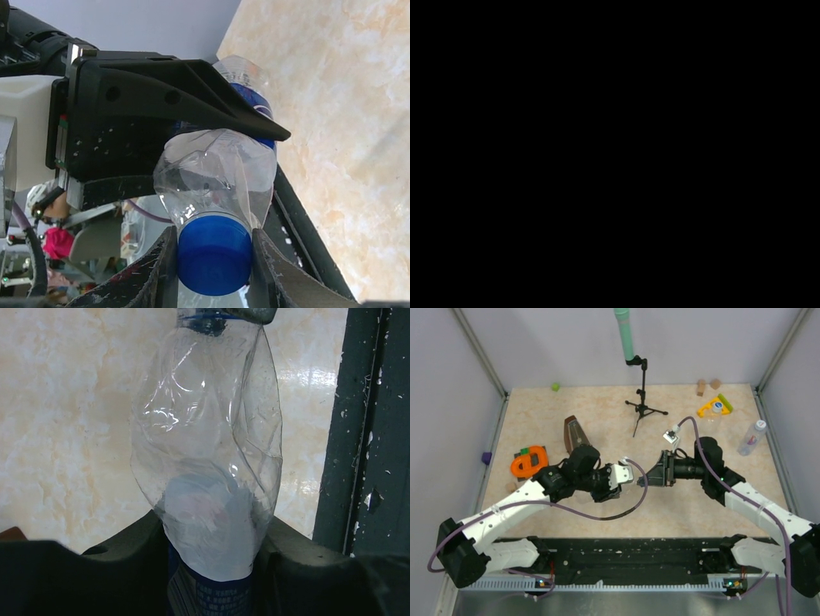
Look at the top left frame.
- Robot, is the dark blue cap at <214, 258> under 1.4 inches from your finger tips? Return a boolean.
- True
